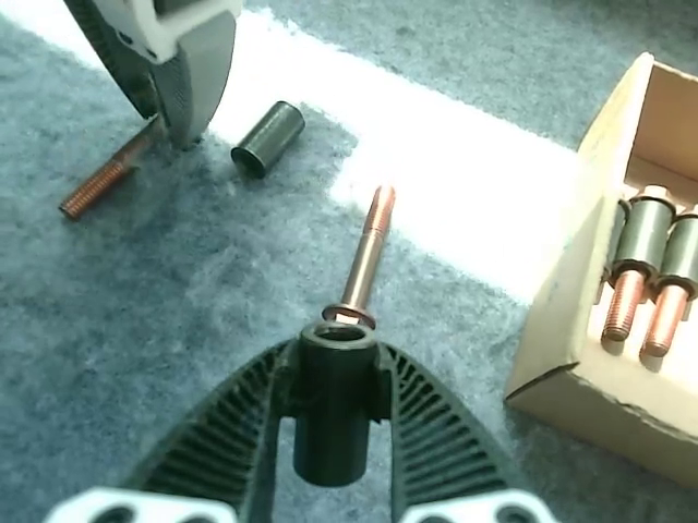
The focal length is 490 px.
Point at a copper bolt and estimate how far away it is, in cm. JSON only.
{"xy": [628, 293], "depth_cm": 19.7}
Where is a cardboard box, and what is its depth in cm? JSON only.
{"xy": [626, 403], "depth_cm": 13.7}
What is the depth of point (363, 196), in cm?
21.9
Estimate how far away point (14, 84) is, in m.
0.225
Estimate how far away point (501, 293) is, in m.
0.204
